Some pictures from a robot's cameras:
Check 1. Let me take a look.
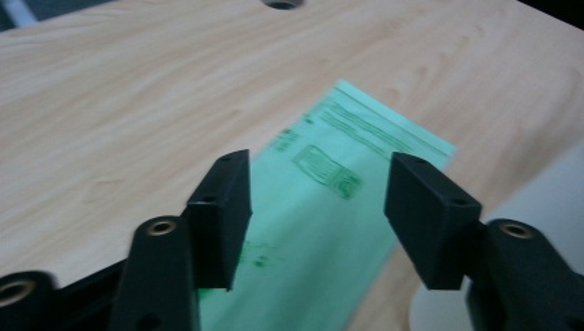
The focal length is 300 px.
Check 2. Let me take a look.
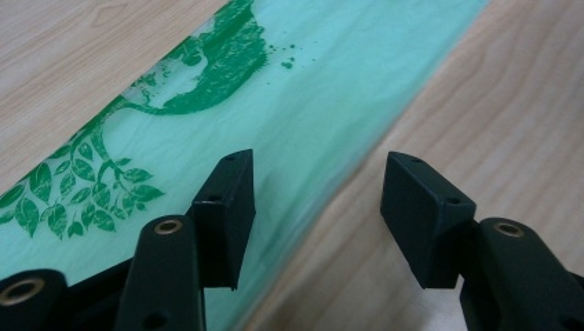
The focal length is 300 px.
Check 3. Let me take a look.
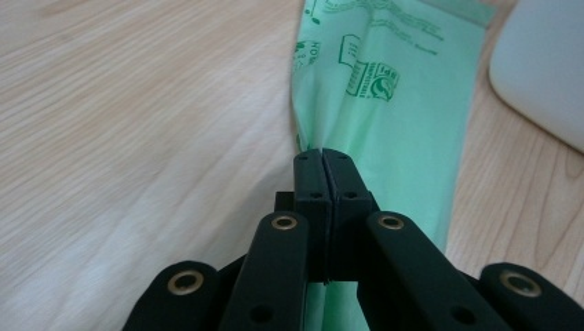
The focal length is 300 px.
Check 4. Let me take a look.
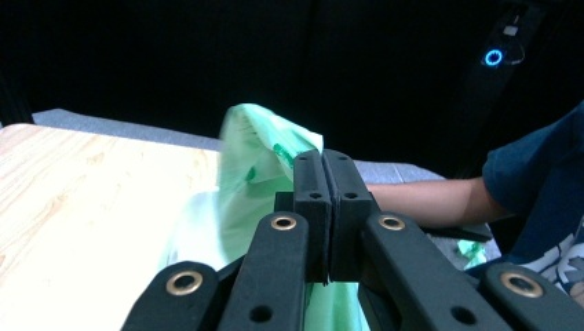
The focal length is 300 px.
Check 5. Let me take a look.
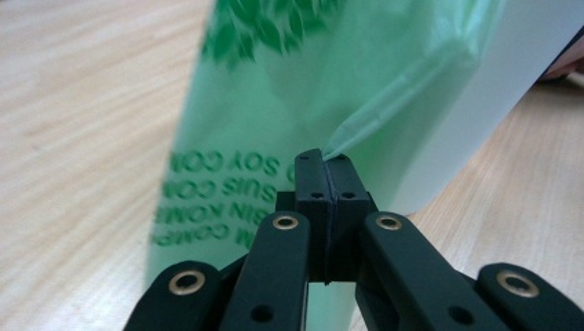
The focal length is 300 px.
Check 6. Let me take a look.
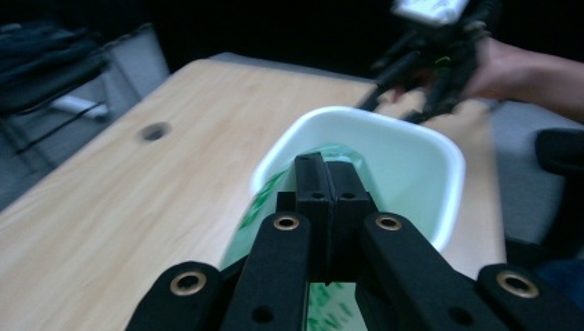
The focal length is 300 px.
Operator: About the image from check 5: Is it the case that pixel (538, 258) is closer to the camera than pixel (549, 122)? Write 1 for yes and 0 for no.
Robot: 1
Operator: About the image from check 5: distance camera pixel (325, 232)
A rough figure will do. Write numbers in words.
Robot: eighty millimetres
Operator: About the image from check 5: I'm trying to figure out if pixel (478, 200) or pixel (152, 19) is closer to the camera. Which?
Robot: pixel (478, 200)
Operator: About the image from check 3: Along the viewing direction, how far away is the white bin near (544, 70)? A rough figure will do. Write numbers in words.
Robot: one hundred thirty-five millimetres
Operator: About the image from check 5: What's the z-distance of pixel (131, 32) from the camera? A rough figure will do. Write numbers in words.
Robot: three hundred six millimetres
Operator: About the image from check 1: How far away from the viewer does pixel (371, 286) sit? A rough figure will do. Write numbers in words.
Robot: one hundred fifty-eight millimetres
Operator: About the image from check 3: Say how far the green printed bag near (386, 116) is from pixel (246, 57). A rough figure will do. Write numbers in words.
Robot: sixty-eight millimetres
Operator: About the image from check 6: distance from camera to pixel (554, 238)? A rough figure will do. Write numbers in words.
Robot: four hundred eighty-five millimetres
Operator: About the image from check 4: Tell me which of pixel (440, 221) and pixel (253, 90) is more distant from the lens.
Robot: pixel (253, 90)
